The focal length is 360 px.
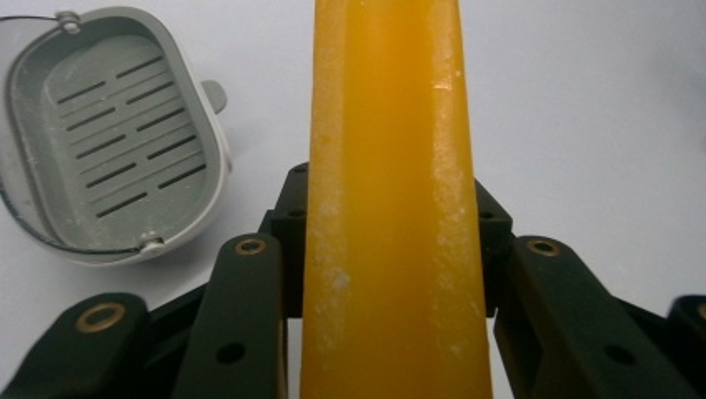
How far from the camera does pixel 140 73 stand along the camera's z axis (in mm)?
180

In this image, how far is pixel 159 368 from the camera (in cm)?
6.1

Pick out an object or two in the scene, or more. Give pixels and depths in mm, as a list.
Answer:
- grey slotted tray [117,132]: 175 mm
- orange sponge [388,200]: 73 mm

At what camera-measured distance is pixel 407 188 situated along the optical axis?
0.241 feet

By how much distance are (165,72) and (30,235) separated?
93 mm

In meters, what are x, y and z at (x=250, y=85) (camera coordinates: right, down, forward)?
(-0.068, -0.076, 0.238)

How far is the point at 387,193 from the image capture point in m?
0.073

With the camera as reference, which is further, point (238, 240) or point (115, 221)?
point (115, 221)

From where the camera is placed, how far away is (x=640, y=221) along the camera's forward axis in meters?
0.282

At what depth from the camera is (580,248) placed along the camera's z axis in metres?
0.261

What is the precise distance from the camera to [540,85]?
30.0 cm

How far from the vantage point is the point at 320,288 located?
0.230 ft

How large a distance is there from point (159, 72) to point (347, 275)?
16.6 centimetres

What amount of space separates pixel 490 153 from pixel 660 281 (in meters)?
0.161

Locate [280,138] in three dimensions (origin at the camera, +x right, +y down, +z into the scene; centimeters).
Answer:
(-4.7, -3.9, 23.2)

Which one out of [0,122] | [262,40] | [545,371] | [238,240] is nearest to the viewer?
[545,371]

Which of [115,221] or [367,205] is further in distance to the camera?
[115,221]

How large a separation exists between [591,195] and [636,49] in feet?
0.594
